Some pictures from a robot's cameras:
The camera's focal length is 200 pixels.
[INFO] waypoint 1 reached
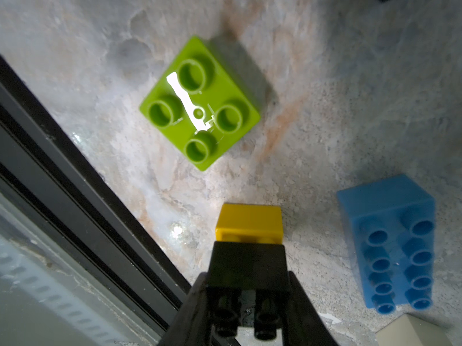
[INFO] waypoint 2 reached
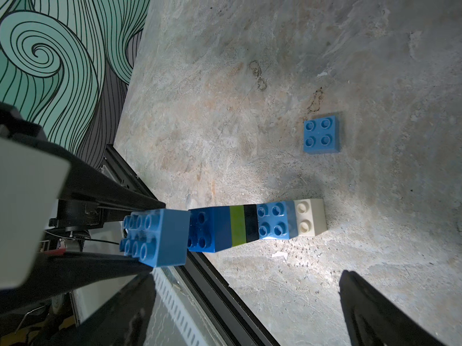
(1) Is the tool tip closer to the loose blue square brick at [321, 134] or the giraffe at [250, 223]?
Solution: the giraffe
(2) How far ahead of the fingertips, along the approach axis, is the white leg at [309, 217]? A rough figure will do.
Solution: about 3 inches
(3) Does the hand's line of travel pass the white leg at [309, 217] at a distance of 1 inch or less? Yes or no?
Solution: no
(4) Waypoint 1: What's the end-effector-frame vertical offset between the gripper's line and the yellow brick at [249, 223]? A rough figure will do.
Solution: 1 inch up
